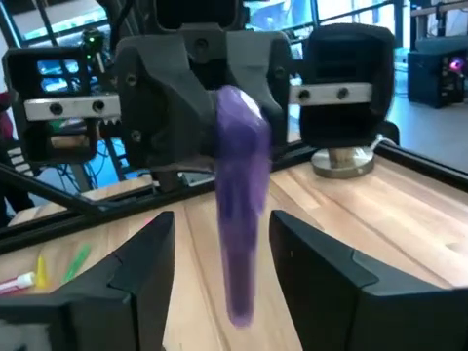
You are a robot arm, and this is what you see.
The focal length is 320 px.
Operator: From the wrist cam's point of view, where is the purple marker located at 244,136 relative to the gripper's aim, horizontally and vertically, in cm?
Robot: right: 0.1 centimetres / up: 3.7 centimetres
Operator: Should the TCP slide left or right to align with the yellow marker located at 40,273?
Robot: left
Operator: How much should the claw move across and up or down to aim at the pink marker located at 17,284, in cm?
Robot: left: 26.4 centimetres / down: 24.4 centimetres
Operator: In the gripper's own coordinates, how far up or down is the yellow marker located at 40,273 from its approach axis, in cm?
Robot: down: 24.5 centimetres
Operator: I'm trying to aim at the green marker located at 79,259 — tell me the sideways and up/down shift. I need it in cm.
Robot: left: 19.0 centimetres / down: 23.5 centimetres
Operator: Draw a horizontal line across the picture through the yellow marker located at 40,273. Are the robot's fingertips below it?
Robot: no
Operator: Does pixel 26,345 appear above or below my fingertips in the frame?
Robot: below
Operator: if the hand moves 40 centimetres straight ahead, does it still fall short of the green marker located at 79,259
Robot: no
